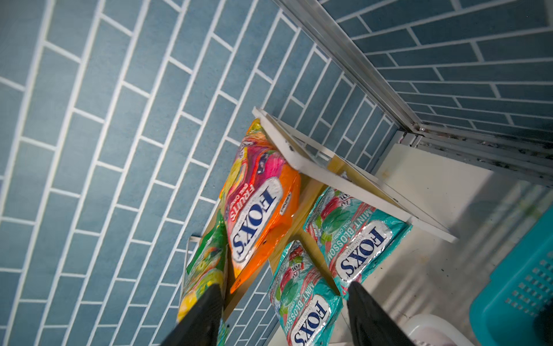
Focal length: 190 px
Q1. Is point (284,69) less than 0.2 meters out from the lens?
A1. No.

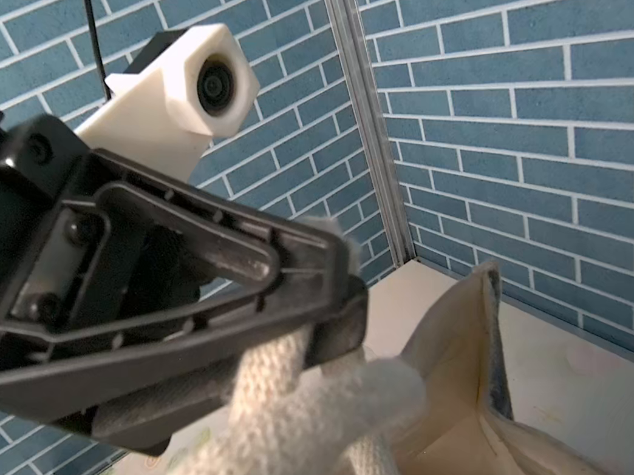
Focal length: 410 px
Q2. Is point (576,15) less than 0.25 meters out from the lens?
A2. No.

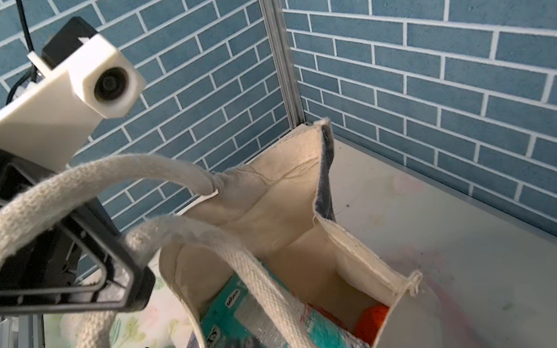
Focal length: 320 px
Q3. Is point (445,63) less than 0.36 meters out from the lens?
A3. No.

